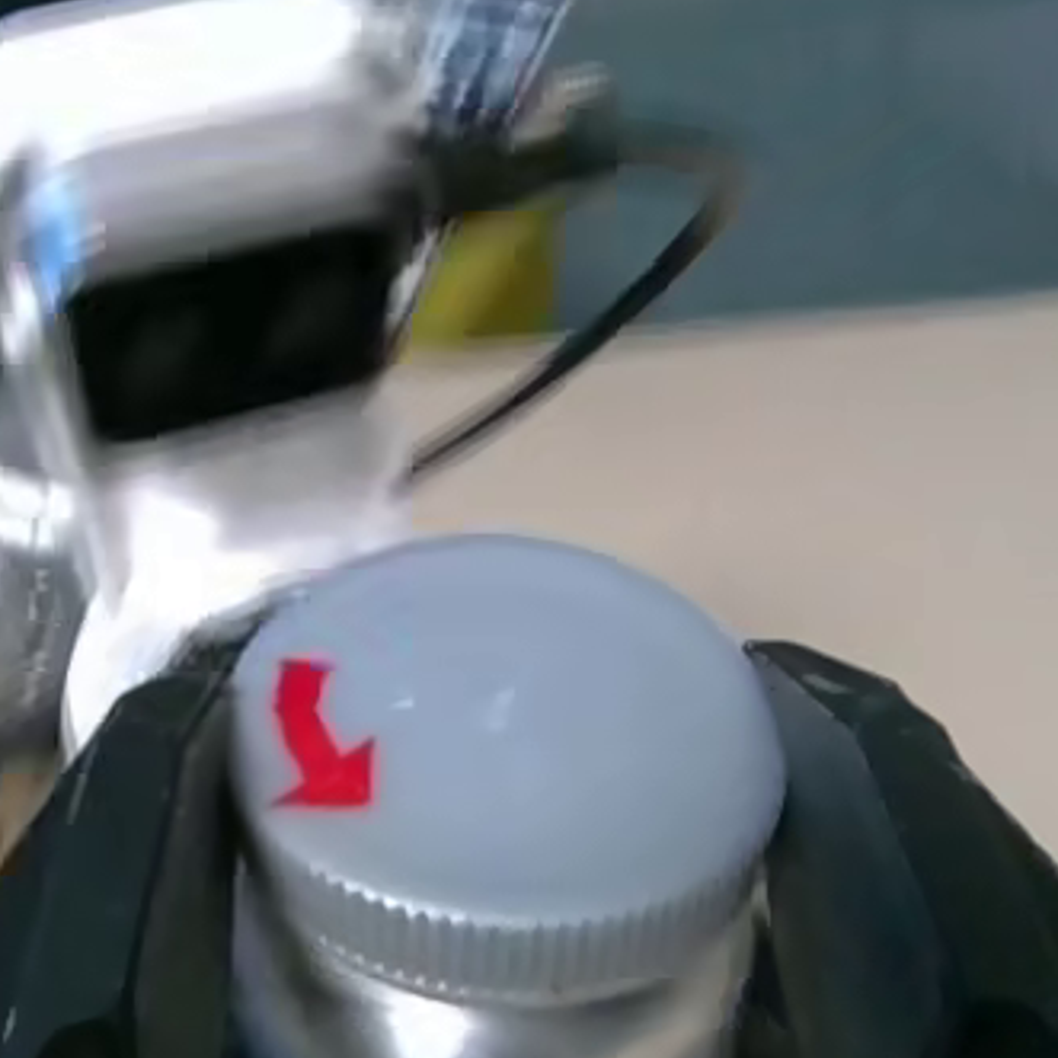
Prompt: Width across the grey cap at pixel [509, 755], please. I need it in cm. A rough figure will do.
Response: Approx. 5 centimeters

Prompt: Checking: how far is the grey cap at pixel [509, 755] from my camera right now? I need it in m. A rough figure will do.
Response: Approx. 0.11 meters

